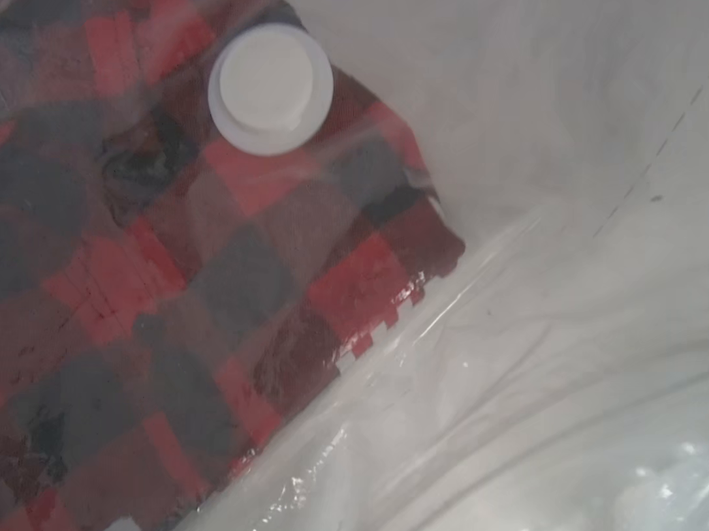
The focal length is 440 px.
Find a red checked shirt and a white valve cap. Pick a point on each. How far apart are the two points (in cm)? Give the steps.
Red checked shirt: pixel (44, 272), depth ≈ 17.5 cm
White valve cap: pixel (271, 88), depth ≈ 16.4 cm
Difference across the image ≈ 11.2 cm
Depth difference = 17.5 - 16.4 = 1.1 cm
Total distance = √(difference across the image² + depth difference²) = √(11.2² + 1.1²) = 11.3 cm
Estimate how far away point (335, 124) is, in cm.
18.1
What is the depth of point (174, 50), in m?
0.183
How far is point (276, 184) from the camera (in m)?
0.173
